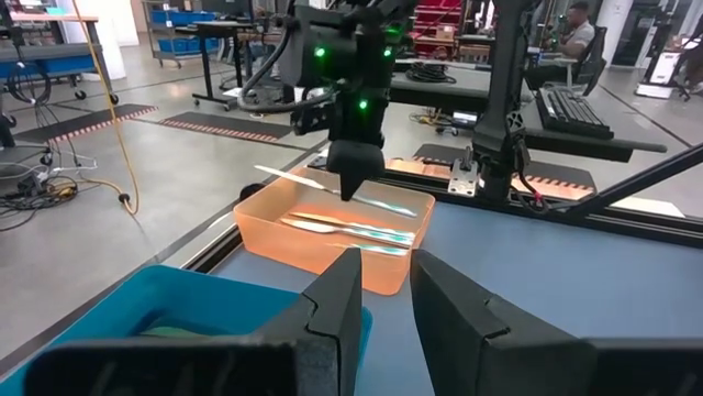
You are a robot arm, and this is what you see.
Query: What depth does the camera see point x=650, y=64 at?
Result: 5203 mm.
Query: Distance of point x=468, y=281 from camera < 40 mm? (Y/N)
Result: N
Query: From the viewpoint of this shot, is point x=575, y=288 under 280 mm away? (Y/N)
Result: N
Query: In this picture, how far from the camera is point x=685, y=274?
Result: Close to 512 mm.
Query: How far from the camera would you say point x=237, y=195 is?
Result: It's about 2609 mm away.
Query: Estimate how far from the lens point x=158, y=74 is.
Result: The depth is 5656 mm.
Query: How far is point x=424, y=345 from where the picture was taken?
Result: Looks like 89 mm.
